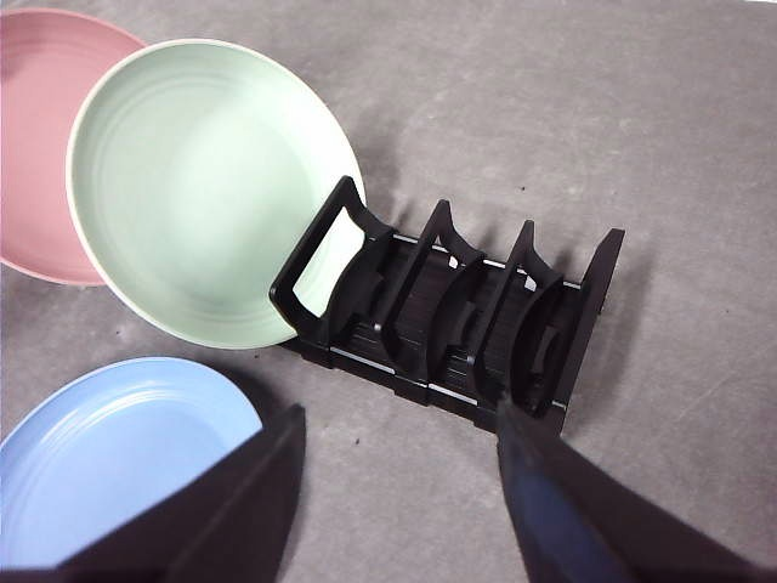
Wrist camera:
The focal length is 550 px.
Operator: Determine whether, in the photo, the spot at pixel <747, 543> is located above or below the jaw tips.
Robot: In the photo, the spot at pixel <747, 543> is below the jaw tips.
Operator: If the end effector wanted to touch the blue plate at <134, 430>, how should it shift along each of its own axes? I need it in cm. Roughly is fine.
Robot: In the end effector's own frame, reaching the blue plate at <134, 430> takes a move of 18 cm left, 15 cm down and 21 cm forward.
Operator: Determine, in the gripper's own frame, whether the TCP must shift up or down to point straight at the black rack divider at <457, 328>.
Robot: In the end effector's frame, pointing straight at the black rack divider at <457, 328> requires the gripper to move down.
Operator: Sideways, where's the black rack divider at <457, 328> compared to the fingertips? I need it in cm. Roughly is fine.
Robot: With respect to the gripper tips, the lateral displacement of the black rack divider at <457, 328> is 4 cm right.
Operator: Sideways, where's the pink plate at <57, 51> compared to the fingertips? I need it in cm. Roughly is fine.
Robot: With respect to the gripper tips, the lateral displacement of the pink plate at <57, 51> is 26 cm left.
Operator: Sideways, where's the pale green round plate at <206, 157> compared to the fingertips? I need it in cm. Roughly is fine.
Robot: With respect to the gripper tips, the lateral displacement of the pale green round plate at <206, 157> is 13 cm left.
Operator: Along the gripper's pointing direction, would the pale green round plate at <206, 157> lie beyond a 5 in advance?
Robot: yes
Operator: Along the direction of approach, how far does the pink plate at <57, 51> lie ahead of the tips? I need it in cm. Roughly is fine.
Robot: The gripper's remaining advance to be level with the pink plate at <57, 51> is 34 cm.
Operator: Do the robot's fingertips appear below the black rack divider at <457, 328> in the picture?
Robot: Yes.
